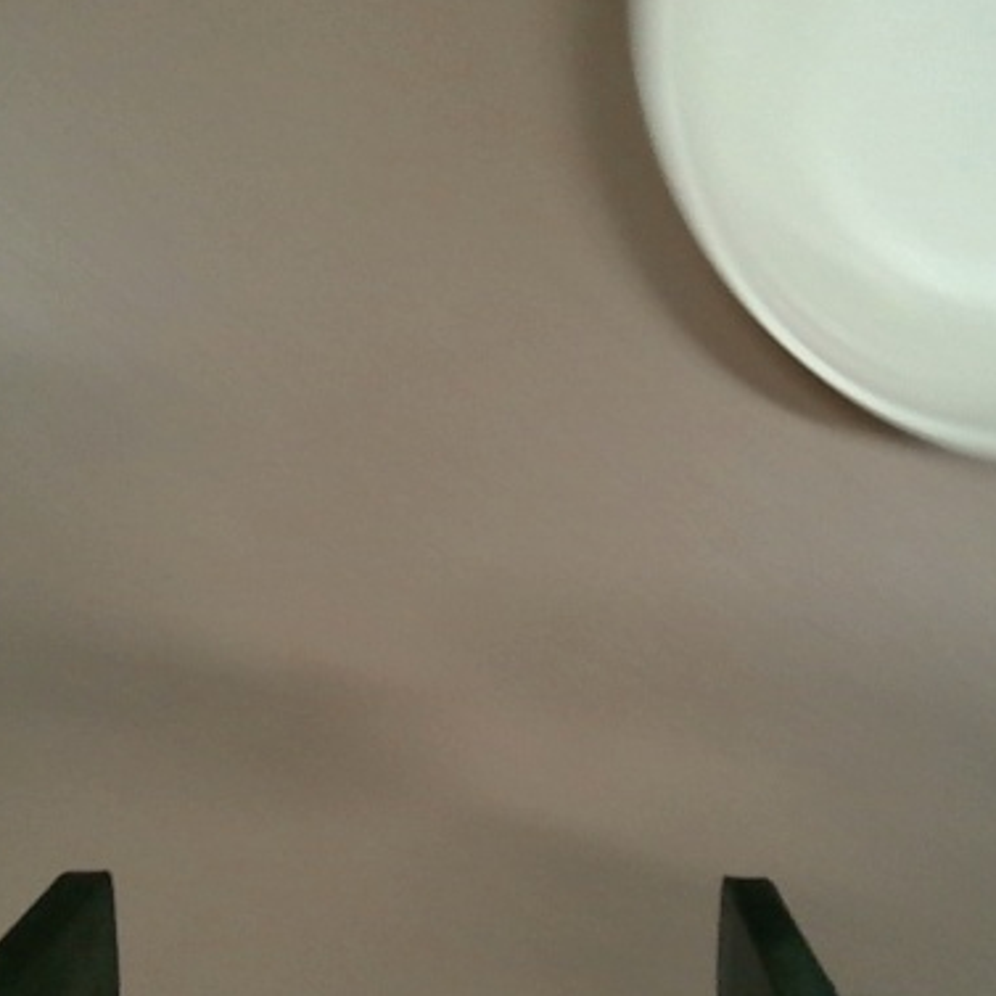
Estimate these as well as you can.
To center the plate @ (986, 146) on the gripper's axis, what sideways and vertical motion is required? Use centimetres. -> right: 14; up: 15
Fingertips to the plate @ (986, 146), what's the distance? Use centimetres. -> 23
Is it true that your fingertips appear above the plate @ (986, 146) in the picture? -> no
